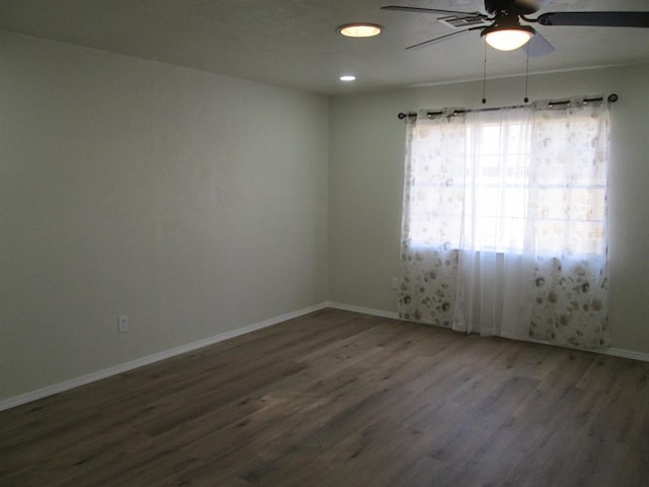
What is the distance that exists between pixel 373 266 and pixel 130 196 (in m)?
2.80

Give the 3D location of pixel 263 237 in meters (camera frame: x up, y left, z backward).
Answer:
(0.06, 0.61, -5.38)

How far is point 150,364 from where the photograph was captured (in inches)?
171

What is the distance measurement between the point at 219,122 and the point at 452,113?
2.23 meters

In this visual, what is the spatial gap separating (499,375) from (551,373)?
419 millimetres

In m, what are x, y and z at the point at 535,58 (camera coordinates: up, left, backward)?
(1.43, -1.64, -4.16)

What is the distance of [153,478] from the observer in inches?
106

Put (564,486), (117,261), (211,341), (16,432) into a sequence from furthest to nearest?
(211,341) > (117,261) > (16,432) > (564,486)

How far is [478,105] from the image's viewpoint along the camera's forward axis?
513 centimetres

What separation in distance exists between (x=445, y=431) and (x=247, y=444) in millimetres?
1177

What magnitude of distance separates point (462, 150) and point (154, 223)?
9.65ft

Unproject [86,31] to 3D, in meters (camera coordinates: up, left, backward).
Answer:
(1.33, 1.50, -3.38)

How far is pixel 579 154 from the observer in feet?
15.1

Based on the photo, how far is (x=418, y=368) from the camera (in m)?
4.30

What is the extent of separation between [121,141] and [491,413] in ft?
10.7

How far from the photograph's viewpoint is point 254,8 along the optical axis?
9.57 ft

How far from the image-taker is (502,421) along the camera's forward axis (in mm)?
3369

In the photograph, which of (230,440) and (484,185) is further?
(484,185)

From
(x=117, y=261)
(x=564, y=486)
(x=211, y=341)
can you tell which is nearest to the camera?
(x=564, y=486)

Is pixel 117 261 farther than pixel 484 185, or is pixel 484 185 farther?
pixel 484 185

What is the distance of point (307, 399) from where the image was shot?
145 inches

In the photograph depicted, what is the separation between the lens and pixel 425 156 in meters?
5.40
